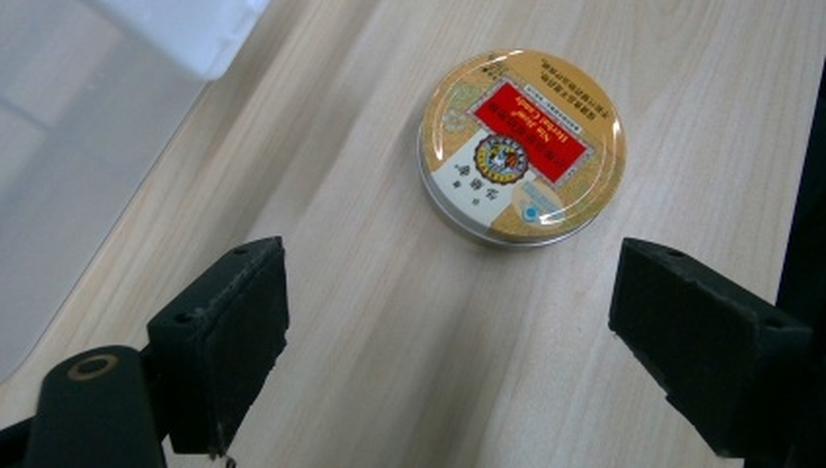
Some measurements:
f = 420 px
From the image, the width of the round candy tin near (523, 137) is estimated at 0.07m.
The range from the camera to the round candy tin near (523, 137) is 0.14m.
